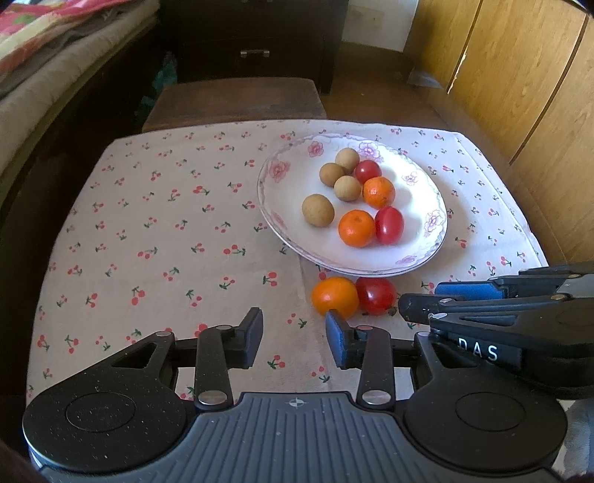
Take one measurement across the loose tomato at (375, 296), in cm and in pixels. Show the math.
Real span ≈ 2.9 cm
Edges: (375, 316), (376, 278)
Span in pixels = √((376 - 375)² + (316 - 278)²) = 38 px
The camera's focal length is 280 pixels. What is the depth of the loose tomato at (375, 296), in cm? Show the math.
Distance from the camera = focal length × real span / span in pixels = 280 × 2.9 / 38 = 21.4 cm
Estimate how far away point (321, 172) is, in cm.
27.4
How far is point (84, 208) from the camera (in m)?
0.245
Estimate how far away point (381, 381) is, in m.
0.067
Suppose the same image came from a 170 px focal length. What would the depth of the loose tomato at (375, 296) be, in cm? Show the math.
Distance from the camera = focal length × real span / span in pixels = 170 × 2.9 / 38 = 13.0 cm
